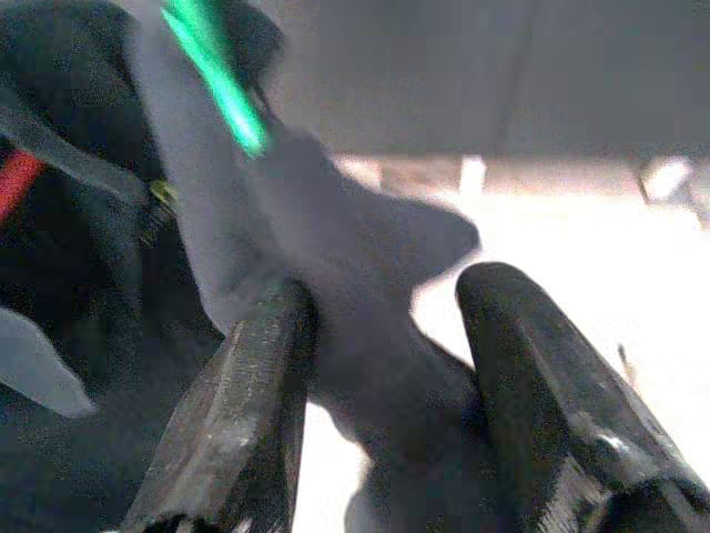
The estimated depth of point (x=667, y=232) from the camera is 91.6 cm.
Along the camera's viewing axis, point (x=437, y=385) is 9.3 cm out.
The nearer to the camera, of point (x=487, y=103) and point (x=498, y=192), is point (x=487, y=103).
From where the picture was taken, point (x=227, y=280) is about 10.3 cm away.
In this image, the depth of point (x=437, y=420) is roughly 9.2 cm.
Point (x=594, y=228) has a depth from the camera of 93.5 cm.
